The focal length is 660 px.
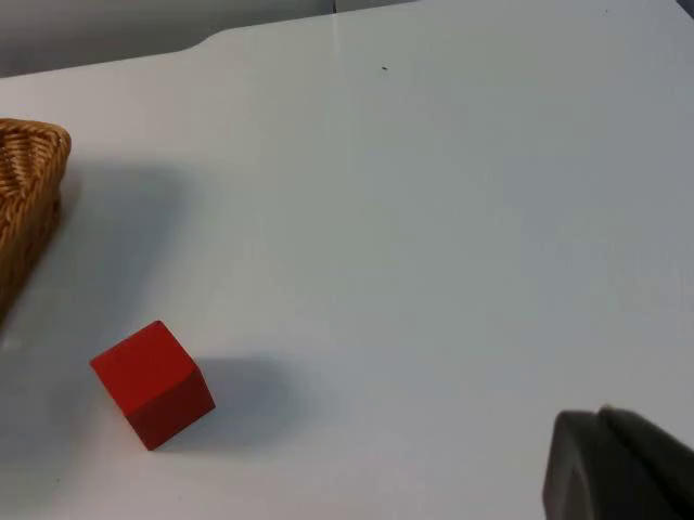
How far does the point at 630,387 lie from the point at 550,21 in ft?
1.440

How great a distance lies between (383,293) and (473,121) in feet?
0.702

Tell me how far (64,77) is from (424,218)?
0.422 m

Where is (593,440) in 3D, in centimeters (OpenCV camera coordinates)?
(3.9, 2.5, 10.5)

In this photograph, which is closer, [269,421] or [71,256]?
[269,421]

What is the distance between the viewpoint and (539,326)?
1.527ft

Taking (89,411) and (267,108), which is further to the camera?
(267,108)

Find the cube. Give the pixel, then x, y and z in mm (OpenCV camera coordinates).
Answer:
(153,381), at (-114, 61, 395)

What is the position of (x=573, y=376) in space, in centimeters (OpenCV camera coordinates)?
(15.0, 6.5, 43.9)

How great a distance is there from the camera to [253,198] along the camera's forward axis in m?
0.565

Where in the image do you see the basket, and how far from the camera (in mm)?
[27,184], 540 mm

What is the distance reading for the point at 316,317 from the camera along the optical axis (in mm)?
482

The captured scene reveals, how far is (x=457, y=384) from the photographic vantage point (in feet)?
1.447

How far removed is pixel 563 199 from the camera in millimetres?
541

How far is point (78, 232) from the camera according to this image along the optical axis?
552 mm

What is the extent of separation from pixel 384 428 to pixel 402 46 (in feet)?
1.425

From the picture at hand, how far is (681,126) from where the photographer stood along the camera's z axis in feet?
1.926

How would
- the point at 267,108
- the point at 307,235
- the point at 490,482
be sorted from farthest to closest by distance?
1. the point at 267,108
2. the point at 307,235
3. the point at 490,482

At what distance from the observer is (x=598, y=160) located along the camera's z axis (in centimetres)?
56.6
